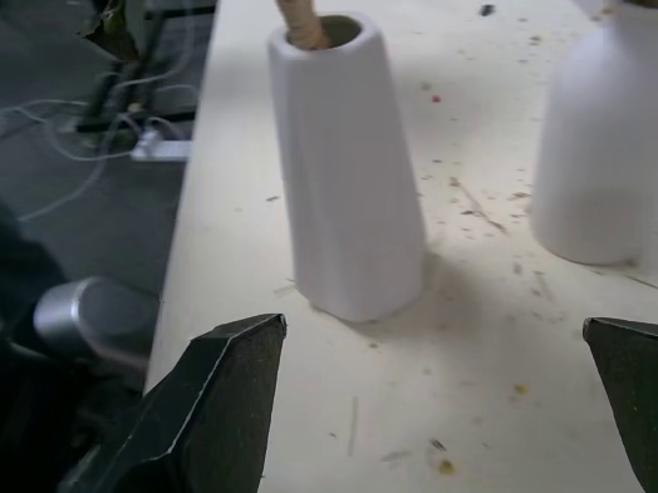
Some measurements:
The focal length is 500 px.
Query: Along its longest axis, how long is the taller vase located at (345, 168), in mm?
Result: 134 mm
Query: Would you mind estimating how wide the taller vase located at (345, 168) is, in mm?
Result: 54 mm
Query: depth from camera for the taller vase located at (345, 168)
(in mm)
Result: 191 mm
